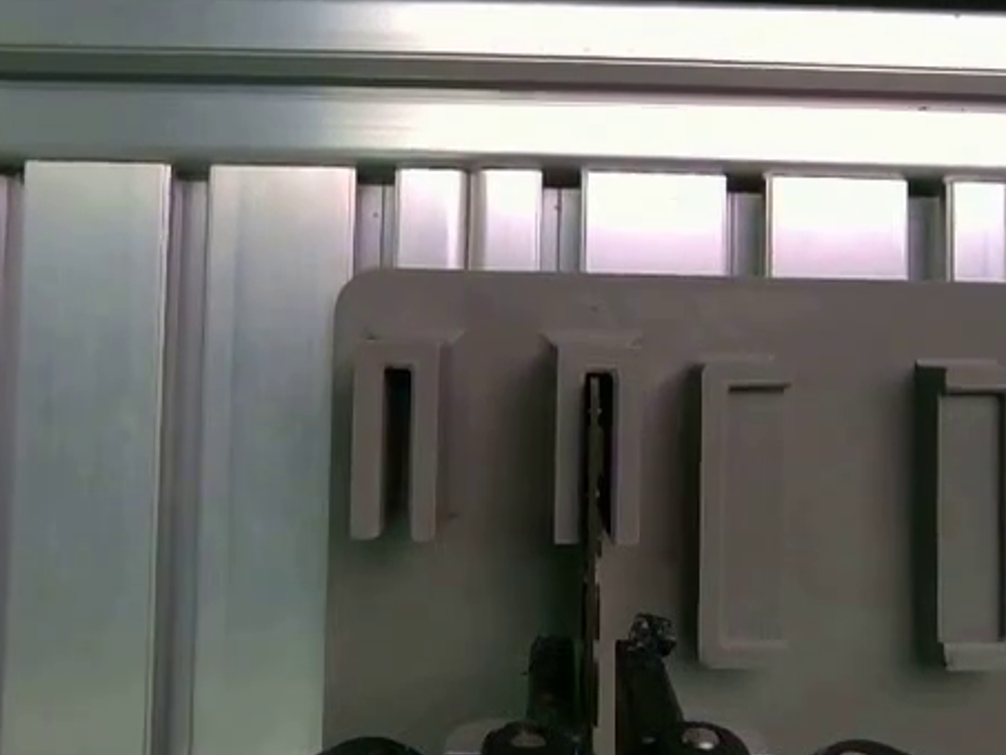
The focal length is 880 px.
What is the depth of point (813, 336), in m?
0.181
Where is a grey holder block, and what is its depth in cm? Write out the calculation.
Position in the image: (971, 407)
Endpoints: (974, 360), (974, 671)
Size in the image = 671 - 360 = 311 px
Real size: about 6.0 cm
Depth = focal length * real size / size in the image = 880 * 6.0 / 311 = 17.0 cm
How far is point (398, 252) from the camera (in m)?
0.187
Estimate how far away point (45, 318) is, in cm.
18.4
